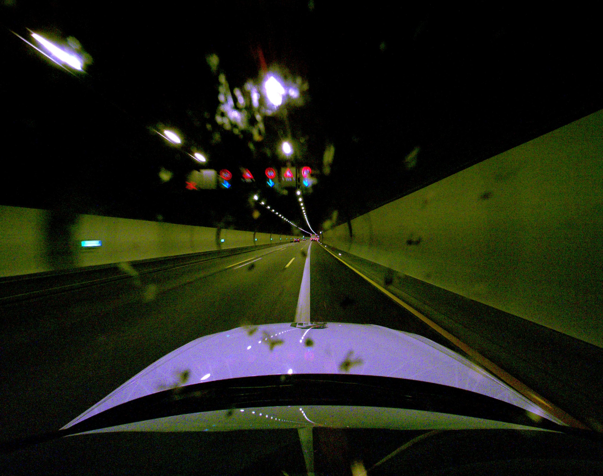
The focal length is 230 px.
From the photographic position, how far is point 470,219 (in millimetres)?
5427

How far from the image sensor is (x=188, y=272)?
1071 cm

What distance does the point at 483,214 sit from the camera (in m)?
5.00

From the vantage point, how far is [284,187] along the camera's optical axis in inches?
670

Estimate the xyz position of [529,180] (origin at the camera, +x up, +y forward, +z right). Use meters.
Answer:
(0.95, 3.91, 3.87)

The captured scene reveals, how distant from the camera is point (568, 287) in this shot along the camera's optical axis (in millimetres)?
3275

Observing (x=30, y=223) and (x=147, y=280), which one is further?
(x=30, y=223)

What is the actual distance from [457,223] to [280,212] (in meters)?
49.1

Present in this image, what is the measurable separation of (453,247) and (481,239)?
101 cm

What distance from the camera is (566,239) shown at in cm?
338

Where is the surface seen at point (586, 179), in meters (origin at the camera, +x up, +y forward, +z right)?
(0.78, 3.11, 3.87)

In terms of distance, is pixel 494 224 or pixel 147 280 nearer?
pixel 494 224

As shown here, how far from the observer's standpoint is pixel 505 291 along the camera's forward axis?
13.9 ft

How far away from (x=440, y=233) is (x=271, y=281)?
223 inches

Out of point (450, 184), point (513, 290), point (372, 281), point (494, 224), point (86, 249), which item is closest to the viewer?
point (513, 290)

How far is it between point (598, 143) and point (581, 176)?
0.43 metres

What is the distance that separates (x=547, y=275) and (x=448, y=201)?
10.0ft

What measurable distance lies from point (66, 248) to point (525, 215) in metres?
18.5

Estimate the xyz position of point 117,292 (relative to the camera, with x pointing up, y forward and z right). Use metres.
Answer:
(-1.70, 6.99, -5.84)

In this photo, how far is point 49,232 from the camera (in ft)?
36.8

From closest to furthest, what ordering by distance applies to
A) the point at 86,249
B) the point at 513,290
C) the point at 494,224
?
the point at 513,290 → the point at 494,224 → the point at 86,249

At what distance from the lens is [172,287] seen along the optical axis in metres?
7.28

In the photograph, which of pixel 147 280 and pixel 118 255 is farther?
pixel 118 255
